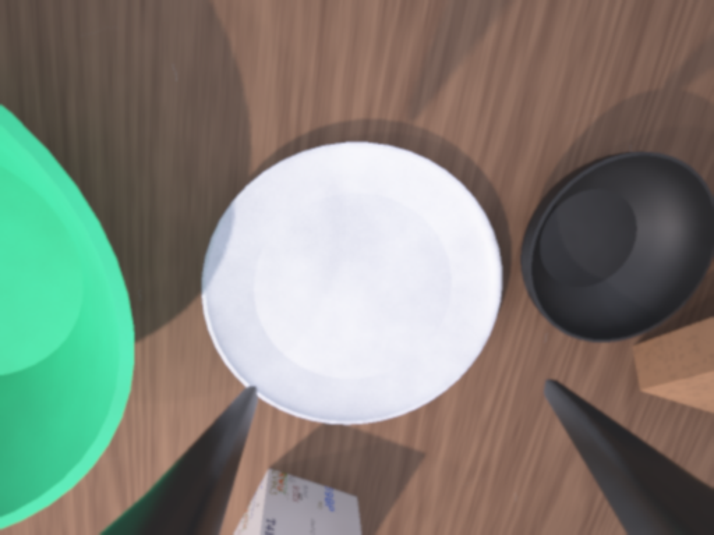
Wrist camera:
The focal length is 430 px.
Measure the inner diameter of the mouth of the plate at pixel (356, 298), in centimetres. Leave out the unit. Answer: 13.7
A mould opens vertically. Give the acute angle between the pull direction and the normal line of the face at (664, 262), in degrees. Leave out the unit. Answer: 49
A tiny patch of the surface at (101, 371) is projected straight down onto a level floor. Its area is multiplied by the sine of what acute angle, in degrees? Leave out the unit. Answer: 34
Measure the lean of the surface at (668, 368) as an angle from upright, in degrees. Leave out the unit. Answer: 0
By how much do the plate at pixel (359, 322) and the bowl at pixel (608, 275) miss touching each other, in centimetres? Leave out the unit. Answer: 0.9
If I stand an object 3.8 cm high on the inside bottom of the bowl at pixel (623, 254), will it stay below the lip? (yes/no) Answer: no
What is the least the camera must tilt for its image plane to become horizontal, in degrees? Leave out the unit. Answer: 19
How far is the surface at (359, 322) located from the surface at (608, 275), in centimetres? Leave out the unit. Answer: 13.0
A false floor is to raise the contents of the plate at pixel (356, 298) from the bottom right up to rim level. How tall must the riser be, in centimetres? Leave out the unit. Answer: 0.8
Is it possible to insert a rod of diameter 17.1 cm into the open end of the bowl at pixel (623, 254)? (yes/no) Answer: no
